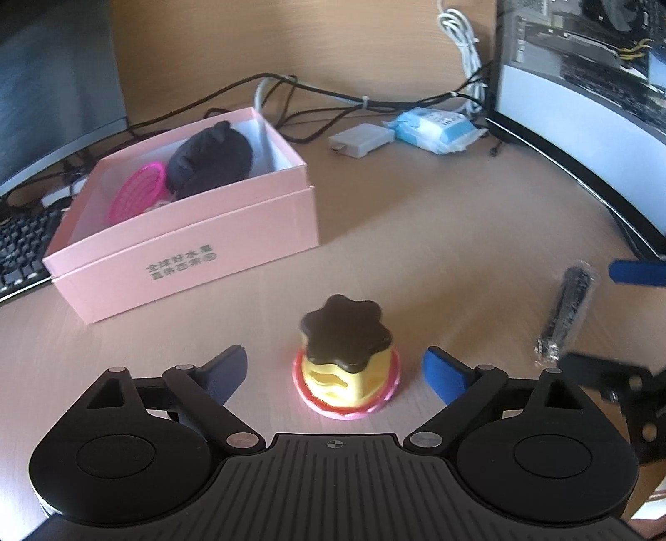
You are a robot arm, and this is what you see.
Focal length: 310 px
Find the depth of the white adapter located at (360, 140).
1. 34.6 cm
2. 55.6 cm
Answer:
1
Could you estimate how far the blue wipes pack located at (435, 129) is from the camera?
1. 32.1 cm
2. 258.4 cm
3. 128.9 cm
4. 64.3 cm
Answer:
1
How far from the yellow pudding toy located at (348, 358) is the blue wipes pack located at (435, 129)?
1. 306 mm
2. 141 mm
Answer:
1
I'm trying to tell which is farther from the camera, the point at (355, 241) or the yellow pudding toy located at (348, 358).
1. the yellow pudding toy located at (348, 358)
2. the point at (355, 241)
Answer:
2
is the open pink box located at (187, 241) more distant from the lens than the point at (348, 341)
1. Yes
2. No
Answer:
1
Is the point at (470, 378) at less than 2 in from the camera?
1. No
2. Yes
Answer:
1
